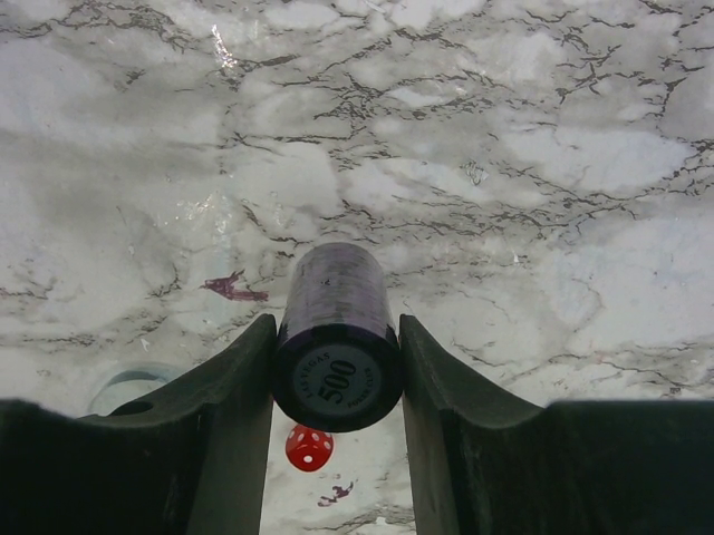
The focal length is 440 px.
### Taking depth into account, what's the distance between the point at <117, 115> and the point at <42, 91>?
1.0 inches

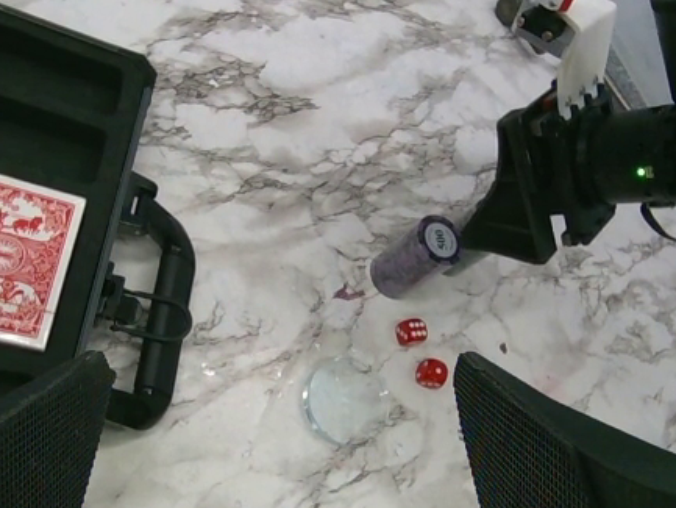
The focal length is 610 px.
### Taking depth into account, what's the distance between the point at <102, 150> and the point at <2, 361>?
5.7 inches

